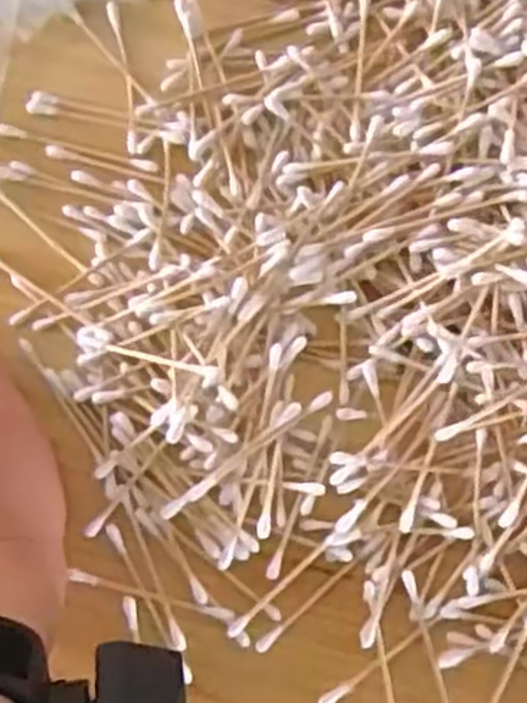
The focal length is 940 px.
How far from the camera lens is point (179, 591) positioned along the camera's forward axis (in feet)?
1.310

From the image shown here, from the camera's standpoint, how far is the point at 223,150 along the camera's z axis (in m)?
0.423

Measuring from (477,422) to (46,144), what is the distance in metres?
0.228

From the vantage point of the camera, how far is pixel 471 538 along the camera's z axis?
1.295ft

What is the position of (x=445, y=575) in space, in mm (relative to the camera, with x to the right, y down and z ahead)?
(78, 97, 400)

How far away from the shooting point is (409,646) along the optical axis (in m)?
0.391

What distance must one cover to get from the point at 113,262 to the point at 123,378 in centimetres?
5.2

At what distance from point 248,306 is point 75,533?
0.122m

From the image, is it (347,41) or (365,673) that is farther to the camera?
(347,41)

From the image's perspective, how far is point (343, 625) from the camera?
396mm

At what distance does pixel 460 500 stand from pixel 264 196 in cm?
15.8

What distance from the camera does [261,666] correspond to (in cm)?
39.4

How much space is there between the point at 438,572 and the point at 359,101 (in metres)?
0.210

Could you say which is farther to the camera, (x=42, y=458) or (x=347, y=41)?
(x=347, y=41)

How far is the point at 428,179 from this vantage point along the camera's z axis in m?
0.402

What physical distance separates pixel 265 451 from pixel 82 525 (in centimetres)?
8.5

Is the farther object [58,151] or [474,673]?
[58,151]

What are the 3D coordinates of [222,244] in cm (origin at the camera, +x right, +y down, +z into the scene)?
(-1.8, -4.6, 41.0)

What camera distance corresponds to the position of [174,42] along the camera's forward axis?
43.9cm

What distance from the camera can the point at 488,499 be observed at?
1.310ft

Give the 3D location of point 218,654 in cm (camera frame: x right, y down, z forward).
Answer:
(-1.9, 12.9, 39.5)
